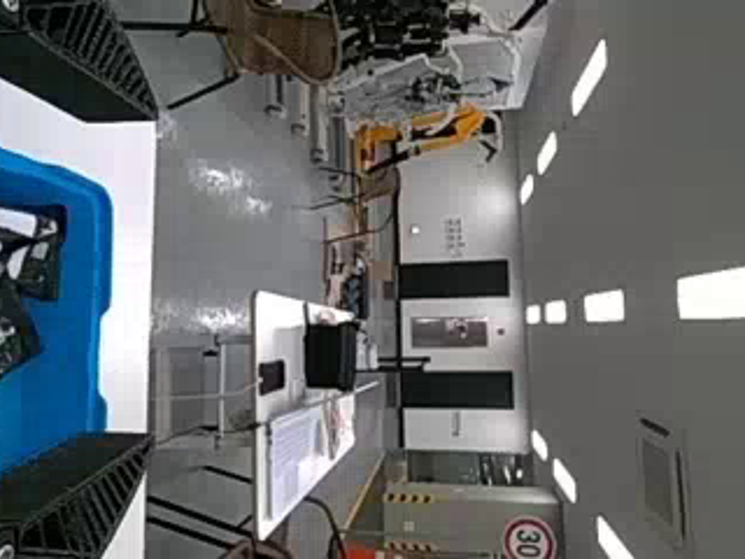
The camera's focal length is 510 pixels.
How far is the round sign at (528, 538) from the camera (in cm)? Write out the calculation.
Physical size ~ 45.0 cm
Opposite edges: (504, 538), (552, 538)
Apparent size = 552 - 504 = 48 px
Depth = focal length * physical size / apparent size = 510 * 45.0 / 48 = 478.1 cm
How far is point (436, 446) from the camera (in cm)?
837.4
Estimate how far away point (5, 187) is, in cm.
44.0
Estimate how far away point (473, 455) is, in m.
8.322
